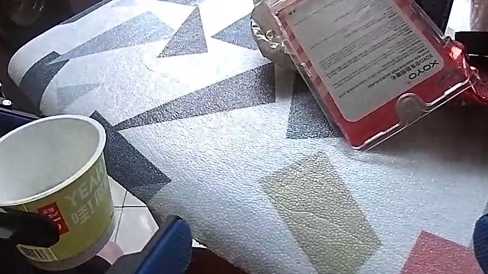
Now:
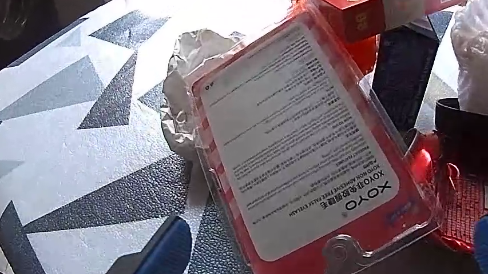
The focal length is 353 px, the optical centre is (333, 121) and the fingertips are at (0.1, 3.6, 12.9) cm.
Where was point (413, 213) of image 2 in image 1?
[455, 78]
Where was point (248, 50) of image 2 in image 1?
out of view
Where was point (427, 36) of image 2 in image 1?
out of view
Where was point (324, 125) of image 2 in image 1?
[388, 30]
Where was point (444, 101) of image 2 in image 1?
[460, 32]
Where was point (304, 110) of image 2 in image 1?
[371, 22]
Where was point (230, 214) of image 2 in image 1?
[318, 95]
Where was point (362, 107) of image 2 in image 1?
[414, 17]
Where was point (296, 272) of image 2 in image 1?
[376, 125]
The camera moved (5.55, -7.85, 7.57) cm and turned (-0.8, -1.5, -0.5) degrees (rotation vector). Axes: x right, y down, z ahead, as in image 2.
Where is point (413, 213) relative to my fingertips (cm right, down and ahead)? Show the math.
Match in image 1: (455, 78)
Lens distortion: small
Without the rotation = (455, 78) rotated by (0.8, 1.5, 0.5) degrees = (466, 74)
Shift in y = 74 - 213 = -139 px
Pixels from centre = 74 - 121 = -47 px
Depth = (focal length * move down - pixels from centre * move ahead) / shift = (353 * (-7.85) - (-47) * 7.57) / (-139) = (-2771.05 - (-355.79)) / (-139) = -2415.26 / (-139) = 17.4 cm
Right of the camera ≈ 4.1 cm
Down from the camera ≈ 4.7 cm
From the fingertips = (right, down, depth) - fingertips = (4.1, 4.7, 17.4) - (0.1, 3.6, 12.9) = (4.0, 1.1, 4.5) cm
Between the fingers? no
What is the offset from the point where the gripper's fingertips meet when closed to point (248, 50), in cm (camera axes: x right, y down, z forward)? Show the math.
Match in image 1: out of view, so can't triangulate
Depth by eye ≈ 22.8 cm
Right of the camera ≈ -5.7 cm
Down from the camera ≈ -4.8 cm
From the fingertips = (right, down, depth) - fingertips = (-5.7, -4.8, 22.8) - (0.1, 3.6, 12.9) = (-5.8, -8.4, 9.9) cm
Between the fingers? no
